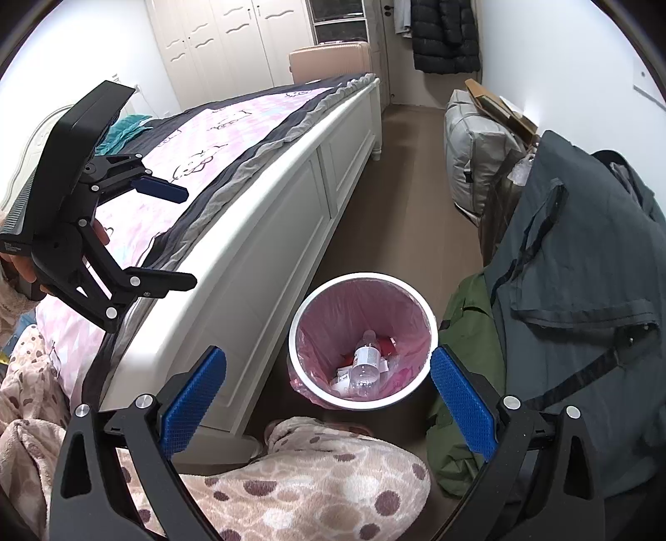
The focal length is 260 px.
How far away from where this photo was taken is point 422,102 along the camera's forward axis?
5.897 feet

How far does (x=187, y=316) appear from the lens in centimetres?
27.3

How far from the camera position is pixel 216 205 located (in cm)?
35.5

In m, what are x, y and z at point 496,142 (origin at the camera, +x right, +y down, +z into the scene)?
(0.543, -0.437, 0.607)

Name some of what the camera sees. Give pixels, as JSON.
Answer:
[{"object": "jacket", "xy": [445, 33]}, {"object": "clear plastic bottle", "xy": [366, 366]}]

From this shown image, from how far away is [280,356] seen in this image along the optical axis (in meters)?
0.70

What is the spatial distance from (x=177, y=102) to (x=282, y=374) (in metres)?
2.78

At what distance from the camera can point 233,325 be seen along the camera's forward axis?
419 millimetres

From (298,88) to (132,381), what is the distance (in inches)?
46.05

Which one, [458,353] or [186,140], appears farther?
[186,140]

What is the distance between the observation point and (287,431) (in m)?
0.38

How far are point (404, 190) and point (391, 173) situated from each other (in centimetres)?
15.8

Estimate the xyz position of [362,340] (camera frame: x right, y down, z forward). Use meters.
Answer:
(0.087, 0.155, 0.631)

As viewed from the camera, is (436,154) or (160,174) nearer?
(160,174)

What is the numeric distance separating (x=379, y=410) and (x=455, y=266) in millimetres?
535

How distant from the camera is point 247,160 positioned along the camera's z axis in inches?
15.93

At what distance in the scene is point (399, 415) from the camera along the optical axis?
567mm

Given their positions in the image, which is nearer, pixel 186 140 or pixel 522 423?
pixel 522 423
